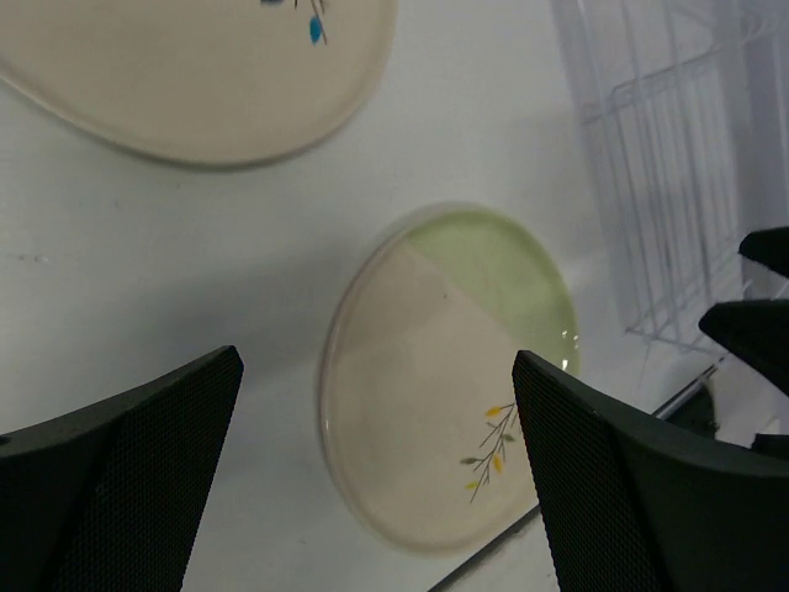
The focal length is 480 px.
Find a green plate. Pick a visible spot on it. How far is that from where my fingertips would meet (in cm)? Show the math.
Where the fingertips would meet: at (373, 356), depth ≈ 14.9 cm
Green plate: at (444, 370), depth ≈ 29.2 cm
Ahead = object depth − fingertip depth = 29.2 − 14.9 = 14.3 cm
Right of the fingertips ≈ 3.7 cm
Down from the fingertips ≈ 2.5 cm
Straight-line distance = √(ahead² + right² + down²) = √(14.3² + 3.7² + 2.5²) = 15.0 cm
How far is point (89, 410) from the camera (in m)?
0.093
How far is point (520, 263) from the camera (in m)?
0.328
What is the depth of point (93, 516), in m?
0.078
